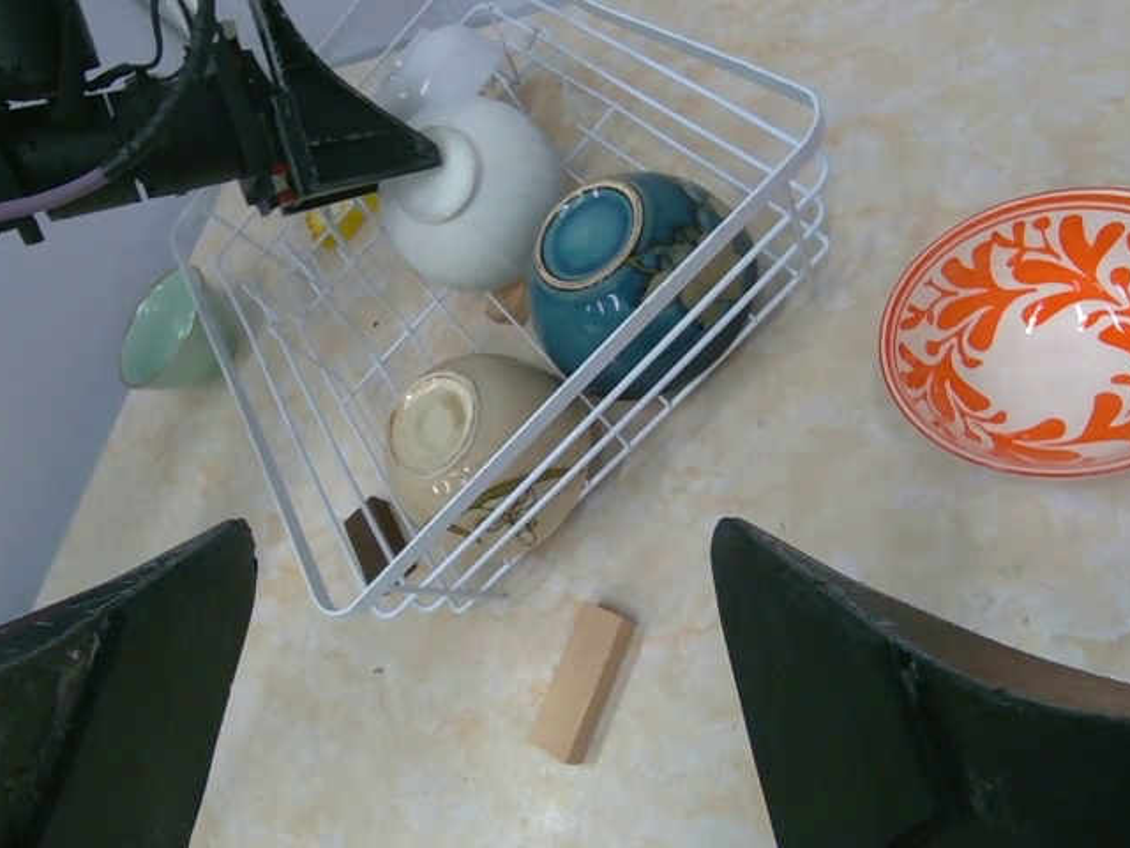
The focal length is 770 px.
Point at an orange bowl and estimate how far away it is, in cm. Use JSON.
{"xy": [1067, 352], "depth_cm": 31.0}
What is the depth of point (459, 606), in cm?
44.2
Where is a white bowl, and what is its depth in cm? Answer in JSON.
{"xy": [463, 211], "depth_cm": 43.2}
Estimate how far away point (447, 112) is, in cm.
43.9
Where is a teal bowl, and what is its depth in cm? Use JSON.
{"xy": [168, 361], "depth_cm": 63.8}
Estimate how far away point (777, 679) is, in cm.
11.5
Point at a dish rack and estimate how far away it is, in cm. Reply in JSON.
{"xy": [641, 98], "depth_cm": 50.8}
